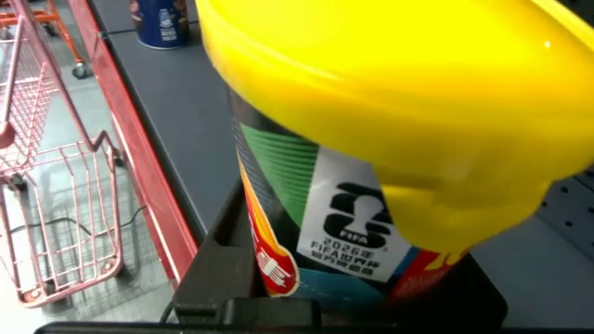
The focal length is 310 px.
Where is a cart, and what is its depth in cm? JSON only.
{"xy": [60, 242], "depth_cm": 112.6}
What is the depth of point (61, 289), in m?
1.015
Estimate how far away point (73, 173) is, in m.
1.286
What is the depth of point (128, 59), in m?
0.362
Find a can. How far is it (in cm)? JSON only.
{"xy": [160, 15], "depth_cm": 34.9}
